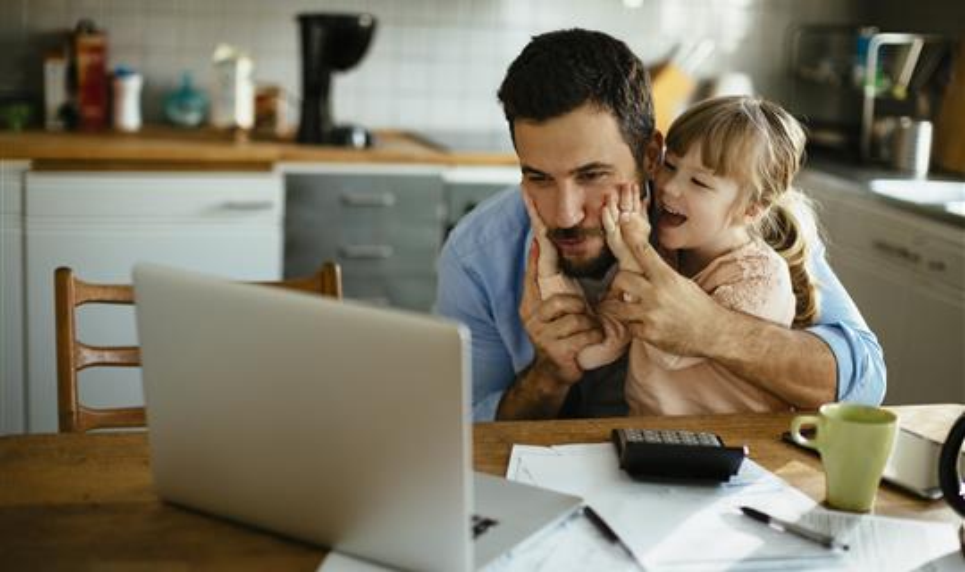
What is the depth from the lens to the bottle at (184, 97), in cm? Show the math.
Edge pixels: (186, 72), (186, 127)
Physical size parallel to the image plane ≈ 16.9 cm
Size in the image = 127 − 72 = 55 px
Focal length ≈ 1300 px
Depth = focal length × physical size ÷ size in the image = 1300 × 16.9 ÷ 55 = 399.5 cm
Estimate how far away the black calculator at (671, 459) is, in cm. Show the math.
Edge pixels: (616, 452), (745, 457)
Physical size parallel to the image plane ≈ 15.7 cm
Size in the image = √((745 − 616)² + (457 − 452)²) = 129 px
Depth = focal length × physical size ÷ size in the image = 1300 × 15.7 ÷ 129 = 158.2 cm
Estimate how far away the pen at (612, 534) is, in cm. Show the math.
Edge pixels: (584, 506), (632, 558)
Physical size parallel to the image plane ≈ 7.8 cm
Size in the image = √((632 − 584)² + (558 − 506)²) = 71 px
Depth = focal length × physical size ÷ size in the image = 1300 × 7.8 ÷ 71 = 142.8 cm
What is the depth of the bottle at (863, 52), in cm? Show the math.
Edge pixels: (872, 26), (855, 85)
Physical size parallel to the image plane ≈ 20.4 cm
Size in the image = √((872 − 855)² + (85 − 26)²) = 61 px
Depth = focal length × physical size ÷ size in the image = 1300 × 20.4 ÷ 61 = 434.8 cm
